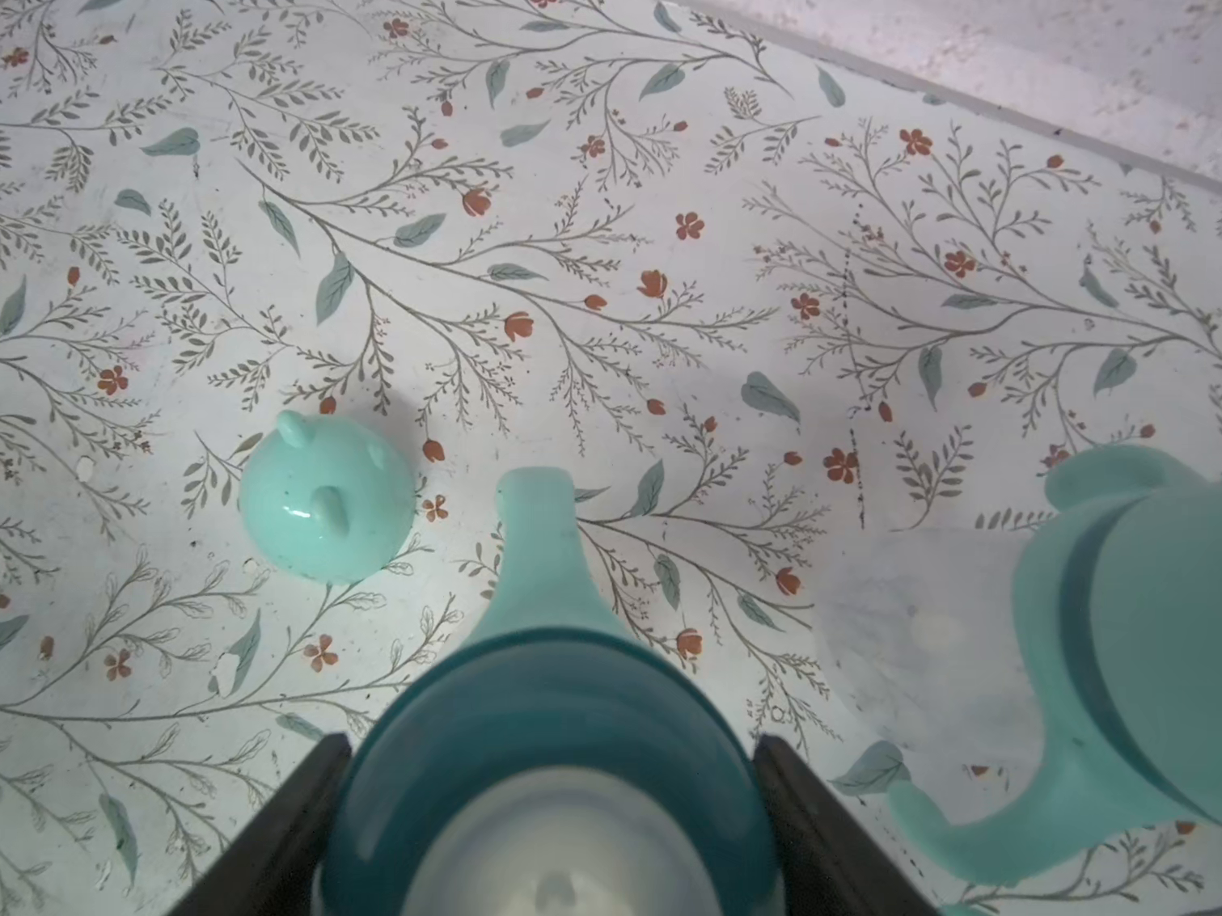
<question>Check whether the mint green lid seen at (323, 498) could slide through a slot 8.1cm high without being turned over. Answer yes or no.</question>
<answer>Yes.</answer>
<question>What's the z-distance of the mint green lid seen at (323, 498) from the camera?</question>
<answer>20.5cm.</answer>
